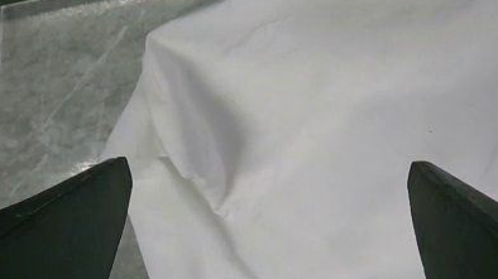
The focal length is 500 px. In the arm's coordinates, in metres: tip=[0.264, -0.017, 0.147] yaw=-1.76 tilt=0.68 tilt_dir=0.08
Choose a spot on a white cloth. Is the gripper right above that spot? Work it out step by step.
White cloth: pixel (421, 30)
Going straight down, the gripper lands at: (323, 95)
Gap right in the image ≈ 0.048 m
Gap up in the image ≈ 0.036 m
Image right, in the arm's axes = (cos(yaw), sin(yaw)) = (cos(-1.76), sin(-1.76)) = (-0.188, -0.982)
Image up, in the arm's axes = (-sin(yaw), cos(yaw)) = (0.982, -0.188)
Move = gap right * image right + gap up * image up = 0.048 * (-0.188, -0.982) + 0.036 * (0.982, -0.188) = (0.026, -0.054) m
Target = tip + move = (0.264, -0.017) + (0.026, -0.054) = (0.290, -0.071) m
Length of the move = sqrt(0.026^2 + (-0.054)^2) = 0.060 m
Lined up (within 0.02 m)? 0.060 >= 0.02, so no
